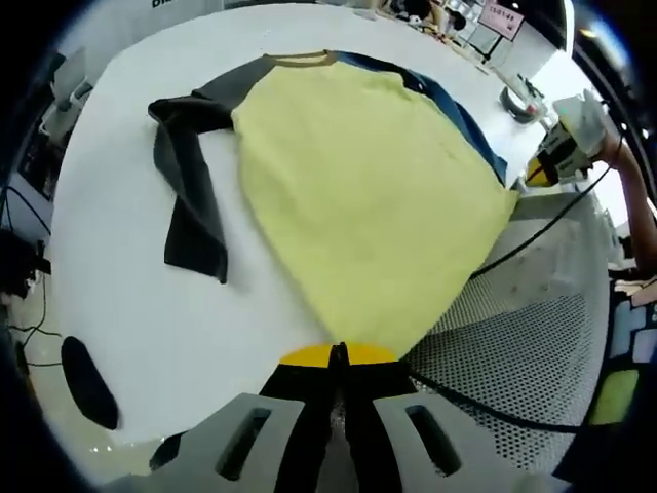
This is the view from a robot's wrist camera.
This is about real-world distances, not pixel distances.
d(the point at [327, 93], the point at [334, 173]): 5.6 inches
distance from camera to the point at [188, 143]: 6.5 inches
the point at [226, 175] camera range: 6.9 inches
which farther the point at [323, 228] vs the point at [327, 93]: the point at [327, 93]
